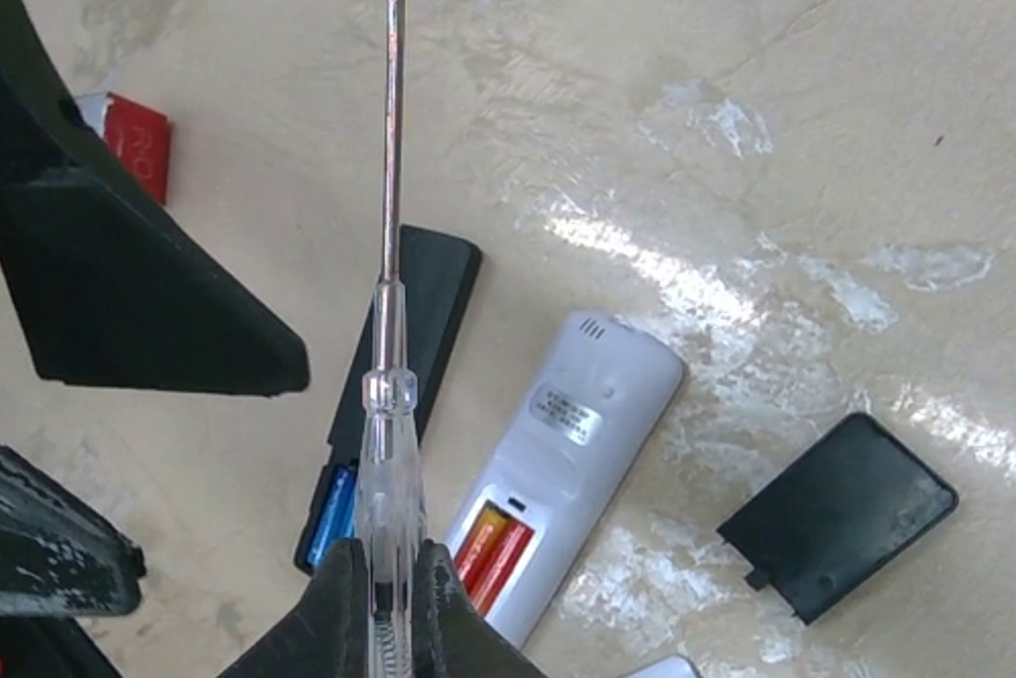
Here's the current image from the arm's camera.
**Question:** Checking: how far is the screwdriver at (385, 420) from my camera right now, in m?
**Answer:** The screwdriver at (385, 420) sits about 0.139 m away.

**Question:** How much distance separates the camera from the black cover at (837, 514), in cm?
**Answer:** Around 23.7 cm.

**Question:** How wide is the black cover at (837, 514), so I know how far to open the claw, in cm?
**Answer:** Approximately 3.8 cm.

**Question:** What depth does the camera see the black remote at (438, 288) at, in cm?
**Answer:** It's roughly 30.7 cm from the lens.

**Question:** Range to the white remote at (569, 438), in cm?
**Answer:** About 26.6 cm.

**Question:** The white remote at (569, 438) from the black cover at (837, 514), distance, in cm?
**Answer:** That's roughly 8.3 cm.

